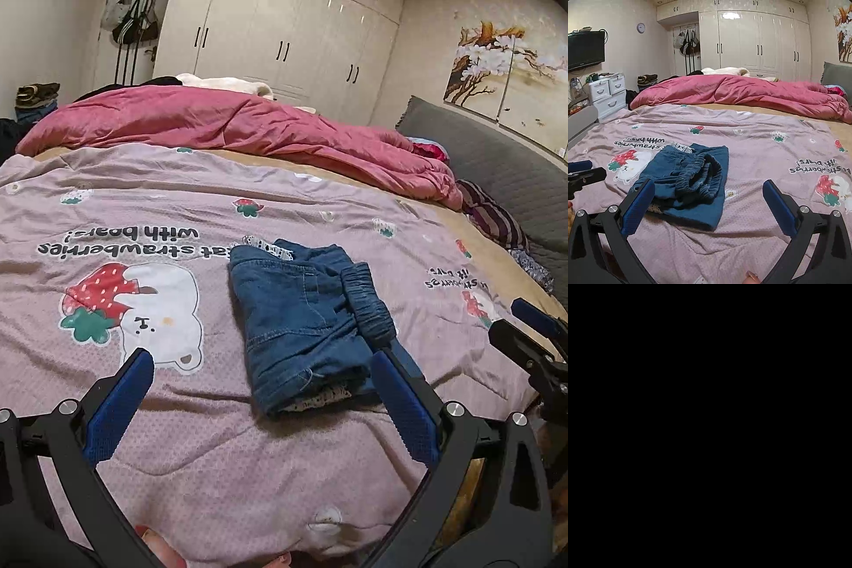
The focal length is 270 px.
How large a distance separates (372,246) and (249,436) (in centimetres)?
40.2

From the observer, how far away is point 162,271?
284 mm

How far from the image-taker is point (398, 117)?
2.13 metres

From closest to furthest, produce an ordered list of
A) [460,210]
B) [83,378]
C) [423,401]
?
[423,401] < [83,378] < [460,210]

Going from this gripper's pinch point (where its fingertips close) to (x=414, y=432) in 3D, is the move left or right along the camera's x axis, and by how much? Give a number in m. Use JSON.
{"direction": "right", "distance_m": 0.056}

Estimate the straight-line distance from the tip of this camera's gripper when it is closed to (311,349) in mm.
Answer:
79

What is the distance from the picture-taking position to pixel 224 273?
0.31m

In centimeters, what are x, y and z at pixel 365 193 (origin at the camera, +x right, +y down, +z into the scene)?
(21.7, -23.5, 65.7)

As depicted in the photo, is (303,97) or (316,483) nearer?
(316,483)

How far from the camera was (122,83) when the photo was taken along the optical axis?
196.5 cm

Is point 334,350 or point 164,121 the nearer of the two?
point 334,350

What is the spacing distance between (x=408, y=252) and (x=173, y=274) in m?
0.44

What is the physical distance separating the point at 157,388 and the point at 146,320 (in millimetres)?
72

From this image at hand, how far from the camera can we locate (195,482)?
14.3cm

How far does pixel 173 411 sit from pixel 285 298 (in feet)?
0.47

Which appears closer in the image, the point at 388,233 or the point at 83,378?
the point at 83,378

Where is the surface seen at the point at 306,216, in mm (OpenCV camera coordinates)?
(41, -119, 469)

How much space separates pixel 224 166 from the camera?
0.54 m

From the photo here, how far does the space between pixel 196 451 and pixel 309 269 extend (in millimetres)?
206

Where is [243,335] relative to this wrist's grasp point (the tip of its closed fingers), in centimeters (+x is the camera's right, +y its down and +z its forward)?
(-2.6, 1.7, 12.0)

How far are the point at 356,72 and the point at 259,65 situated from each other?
1.05 metres

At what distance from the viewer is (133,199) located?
36.8cm

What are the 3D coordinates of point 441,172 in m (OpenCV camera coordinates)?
(0.787, -0.538, 1.080)

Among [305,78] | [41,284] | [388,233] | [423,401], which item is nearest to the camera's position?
[423,401]

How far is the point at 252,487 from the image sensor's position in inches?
6.06

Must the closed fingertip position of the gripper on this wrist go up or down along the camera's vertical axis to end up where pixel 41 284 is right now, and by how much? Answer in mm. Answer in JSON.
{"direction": "up", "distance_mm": 30}

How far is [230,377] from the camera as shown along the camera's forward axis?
211mm
